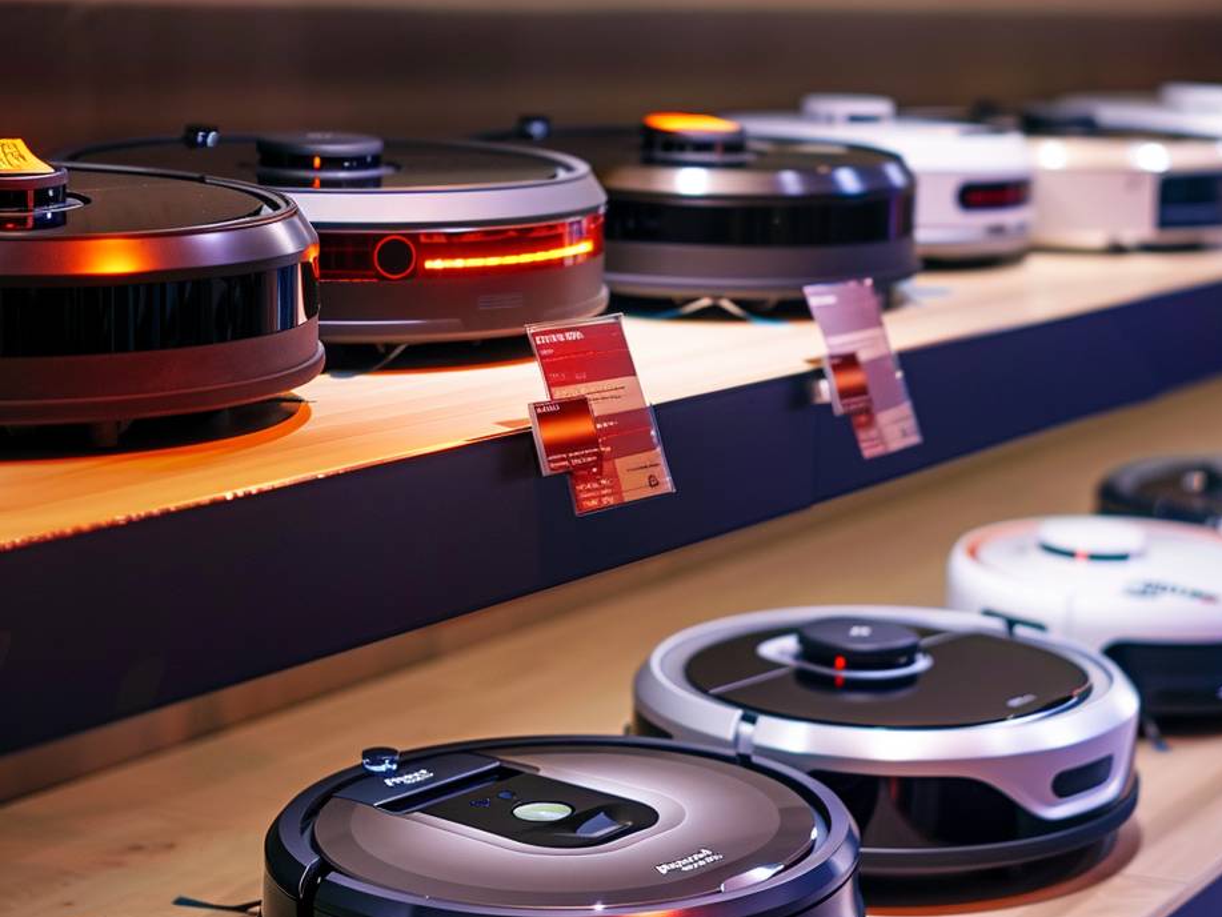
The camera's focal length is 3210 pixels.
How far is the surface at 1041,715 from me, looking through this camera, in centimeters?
231 centimetres
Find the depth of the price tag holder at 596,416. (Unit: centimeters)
200 centimetres
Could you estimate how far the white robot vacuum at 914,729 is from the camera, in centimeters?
225 centimetres
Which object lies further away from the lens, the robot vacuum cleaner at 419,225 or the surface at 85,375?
The robot vacuum cleaner at 419,225
